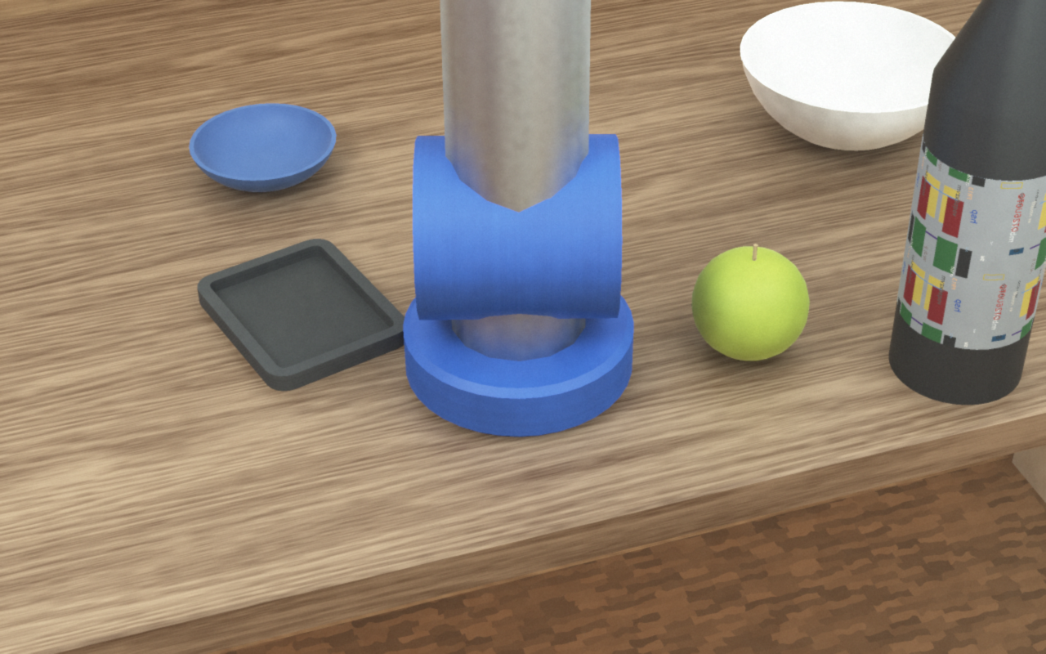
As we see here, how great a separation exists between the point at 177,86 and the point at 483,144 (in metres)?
0.457

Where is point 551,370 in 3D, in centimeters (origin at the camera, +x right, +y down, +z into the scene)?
(1.5, 2.4, 95.1)

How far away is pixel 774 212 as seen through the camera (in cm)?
113.3

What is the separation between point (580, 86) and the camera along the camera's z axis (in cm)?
88.3

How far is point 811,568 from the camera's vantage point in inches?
77.19

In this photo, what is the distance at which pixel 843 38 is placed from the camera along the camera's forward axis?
125.2cm

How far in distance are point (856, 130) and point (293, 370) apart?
411mm

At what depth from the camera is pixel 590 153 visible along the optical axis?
91.7 centimetres

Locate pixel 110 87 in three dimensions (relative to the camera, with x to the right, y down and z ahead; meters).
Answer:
(-0.301, -0.175, 1.268)

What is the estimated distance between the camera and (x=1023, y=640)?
6.147ft

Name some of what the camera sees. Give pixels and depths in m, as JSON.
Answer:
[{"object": "bowl", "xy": [844, 71], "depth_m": 1.252}]

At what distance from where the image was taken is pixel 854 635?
1.881m

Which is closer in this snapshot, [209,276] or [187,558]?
[187,558]

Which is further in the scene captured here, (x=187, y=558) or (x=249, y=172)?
(x=249, y=172)

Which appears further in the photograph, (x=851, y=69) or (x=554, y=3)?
(x=851, y=69)

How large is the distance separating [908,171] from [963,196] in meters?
0.275

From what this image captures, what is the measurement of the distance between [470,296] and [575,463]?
0.358 ft

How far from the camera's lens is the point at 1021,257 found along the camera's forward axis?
920 millimetres
